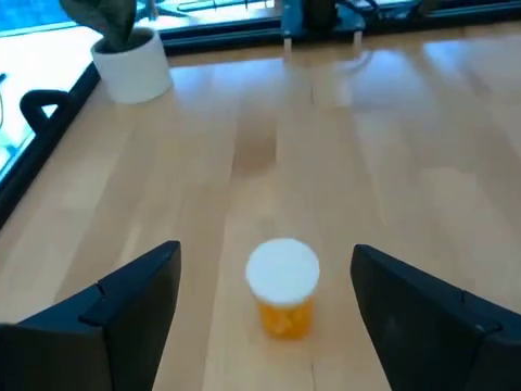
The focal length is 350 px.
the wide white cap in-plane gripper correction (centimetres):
2 right; 6 down
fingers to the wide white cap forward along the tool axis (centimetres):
10
